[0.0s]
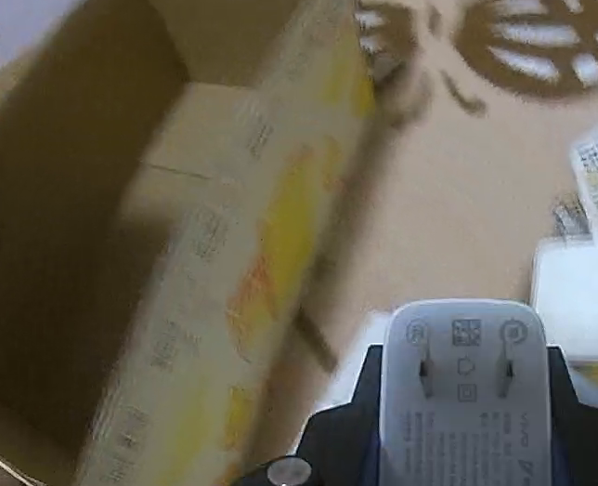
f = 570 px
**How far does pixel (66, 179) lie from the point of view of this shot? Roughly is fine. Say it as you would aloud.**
thirty-one centimetres

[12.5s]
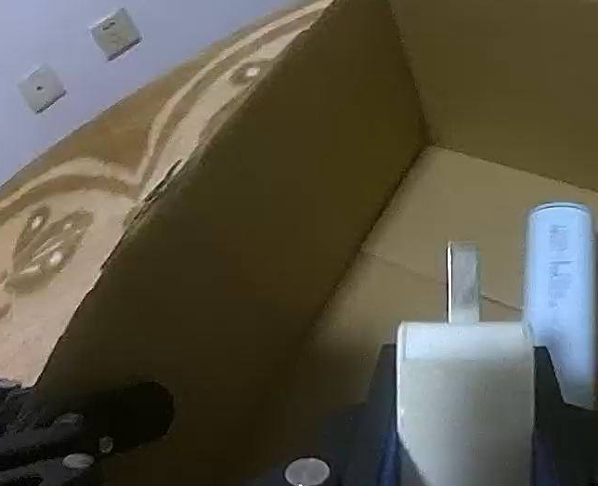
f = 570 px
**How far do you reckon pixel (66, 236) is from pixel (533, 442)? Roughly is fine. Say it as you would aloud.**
thirty-eight centimetres

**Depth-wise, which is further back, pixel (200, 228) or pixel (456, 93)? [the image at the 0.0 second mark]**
pixel (456, 93)

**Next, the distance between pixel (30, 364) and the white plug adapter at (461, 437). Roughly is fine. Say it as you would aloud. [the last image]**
thirty-one centimetres

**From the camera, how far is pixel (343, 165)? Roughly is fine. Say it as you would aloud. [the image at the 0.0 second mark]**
thirty centimetres

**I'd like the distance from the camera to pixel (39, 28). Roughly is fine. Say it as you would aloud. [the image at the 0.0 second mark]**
one hundred eighteen centimetres

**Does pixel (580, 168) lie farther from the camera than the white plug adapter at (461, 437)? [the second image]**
yes

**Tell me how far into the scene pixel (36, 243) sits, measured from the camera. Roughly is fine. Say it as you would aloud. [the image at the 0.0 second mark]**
thirty centimetres

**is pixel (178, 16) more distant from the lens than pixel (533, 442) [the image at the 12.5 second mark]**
yes

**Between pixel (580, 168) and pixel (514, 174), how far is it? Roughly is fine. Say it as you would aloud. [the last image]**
three centimetres

